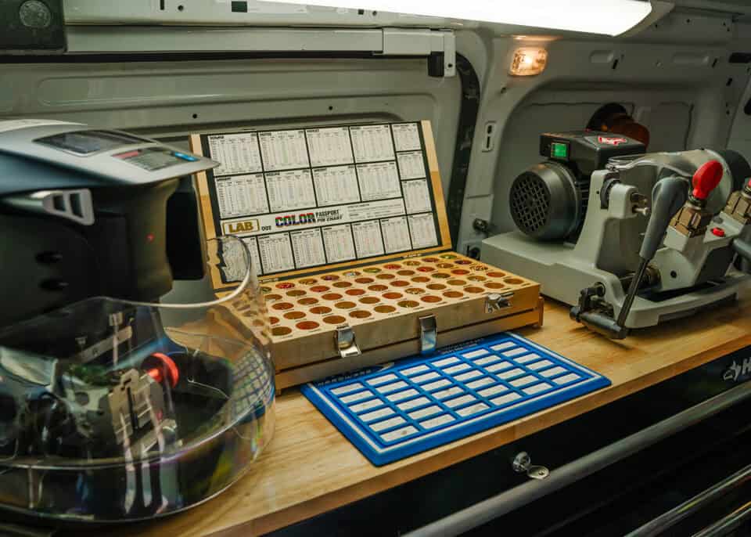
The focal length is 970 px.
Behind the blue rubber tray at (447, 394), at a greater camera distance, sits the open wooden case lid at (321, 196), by 0.6 ft.
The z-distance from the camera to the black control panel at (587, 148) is 4.2 ft.
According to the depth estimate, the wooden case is 3.9 ft from the camera.
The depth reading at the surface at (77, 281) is 2.8 ft.
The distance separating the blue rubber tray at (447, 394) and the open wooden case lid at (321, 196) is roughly 1.1 ft.
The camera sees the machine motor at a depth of 4.2 ft.
